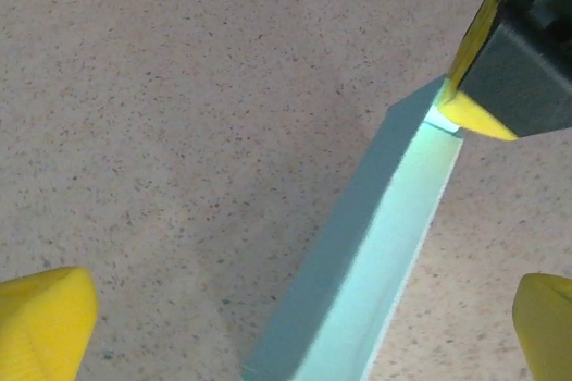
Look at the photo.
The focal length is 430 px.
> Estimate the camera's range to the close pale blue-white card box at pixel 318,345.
145 mm
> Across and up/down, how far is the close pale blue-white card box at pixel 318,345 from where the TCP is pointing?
5 mm right, 56 mm down
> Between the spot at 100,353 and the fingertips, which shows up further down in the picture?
the spot at 100,353
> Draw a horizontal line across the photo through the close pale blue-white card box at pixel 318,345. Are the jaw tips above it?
yes
